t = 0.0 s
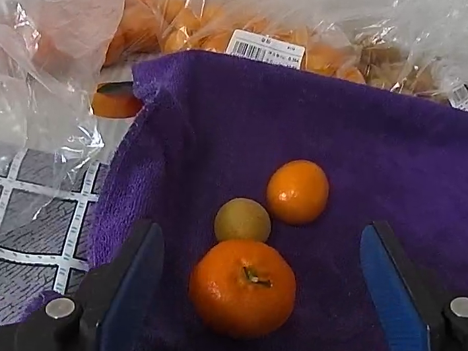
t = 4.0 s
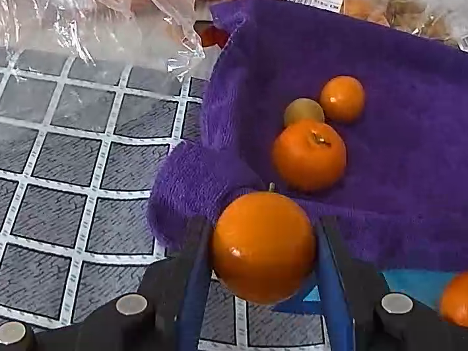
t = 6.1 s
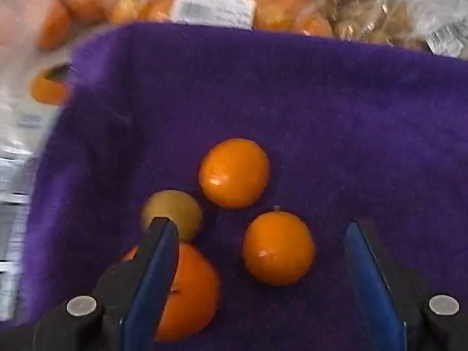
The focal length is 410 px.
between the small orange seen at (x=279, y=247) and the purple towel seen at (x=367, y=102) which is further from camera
purple towel
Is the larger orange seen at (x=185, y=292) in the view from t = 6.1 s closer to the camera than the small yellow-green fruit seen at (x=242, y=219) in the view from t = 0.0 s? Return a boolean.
true
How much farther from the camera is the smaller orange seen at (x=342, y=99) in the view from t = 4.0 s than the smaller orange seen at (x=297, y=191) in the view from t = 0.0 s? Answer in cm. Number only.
7.2
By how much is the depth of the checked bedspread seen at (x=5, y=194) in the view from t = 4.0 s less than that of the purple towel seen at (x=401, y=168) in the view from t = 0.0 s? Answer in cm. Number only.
8.1
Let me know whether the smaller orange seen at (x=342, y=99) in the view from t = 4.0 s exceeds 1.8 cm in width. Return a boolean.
true
